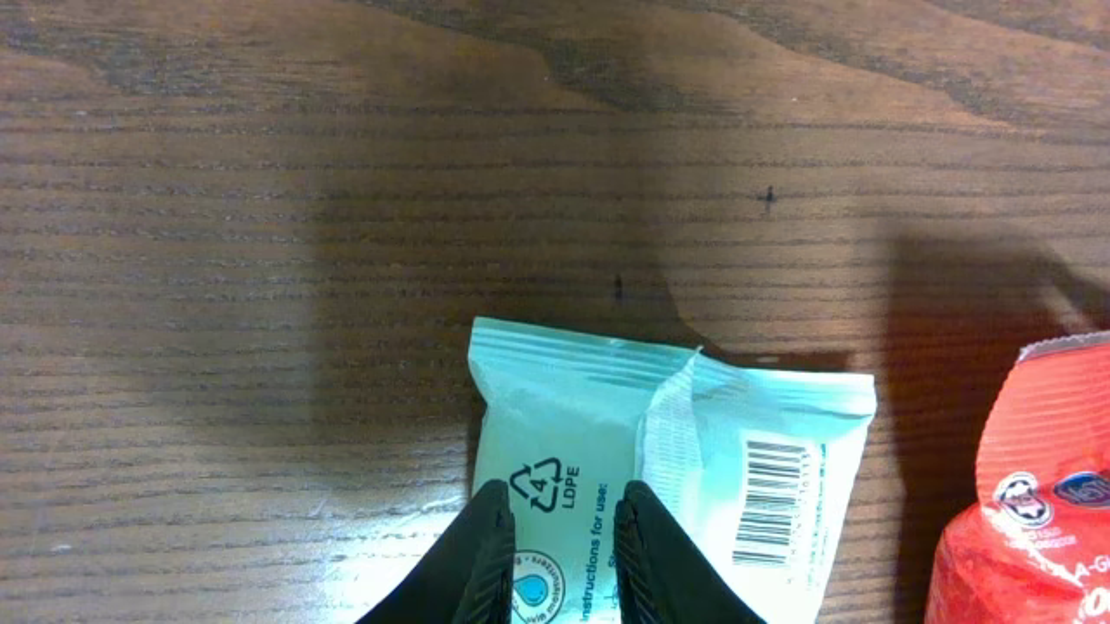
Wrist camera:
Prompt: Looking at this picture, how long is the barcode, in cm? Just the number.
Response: 2.4

